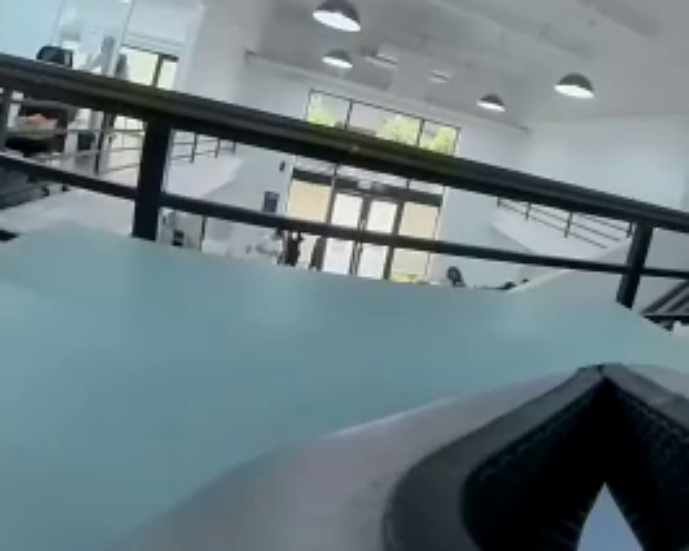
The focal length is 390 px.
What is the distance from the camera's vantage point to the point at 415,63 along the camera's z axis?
626.0 cm

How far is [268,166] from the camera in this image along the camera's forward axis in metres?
7.865

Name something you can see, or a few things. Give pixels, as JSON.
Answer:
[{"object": "black railing", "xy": [205, 138]}]

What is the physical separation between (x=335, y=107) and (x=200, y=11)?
2.907 m

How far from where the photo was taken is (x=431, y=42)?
5.879m

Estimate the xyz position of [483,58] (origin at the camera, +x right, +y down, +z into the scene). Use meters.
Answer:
(2.253, -3.897, 5.944)

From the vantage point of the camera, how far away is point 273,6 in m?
6.027

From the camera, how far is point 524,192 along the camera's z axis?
38.26 inches

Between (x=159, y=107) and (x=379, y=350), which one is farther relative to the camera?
(x=159, y=107)

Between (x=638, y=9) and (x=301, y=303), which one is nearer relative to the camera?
(x=301, y=303)

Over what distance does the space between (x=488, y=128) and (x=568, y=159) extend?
168.2 centimetres

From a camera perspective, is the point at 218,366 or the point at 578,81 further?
the point at 578,81

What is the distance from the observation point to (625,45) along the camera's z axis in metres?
4.128

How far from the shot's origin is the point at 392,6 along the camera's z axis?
5380 millimetres

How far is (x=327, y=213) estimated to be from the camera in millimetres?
8262

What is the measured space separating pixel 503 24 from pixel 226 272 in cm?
596.4

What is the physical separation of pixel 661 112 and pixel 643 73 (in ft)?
2.675

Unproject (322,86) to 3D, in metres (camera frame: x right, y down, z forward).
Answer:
(-0.571, -3.317, 6.744)
